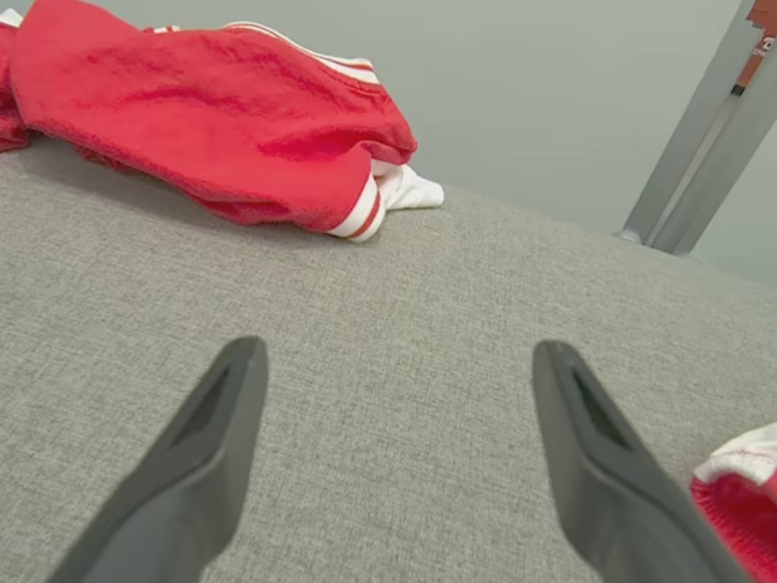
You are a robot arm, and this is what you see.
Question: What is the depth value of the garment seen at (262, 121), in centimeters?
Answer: About 33.1 centimeters.

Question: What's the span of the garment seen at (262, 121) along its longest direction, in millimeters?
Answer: About 220 millimeters.

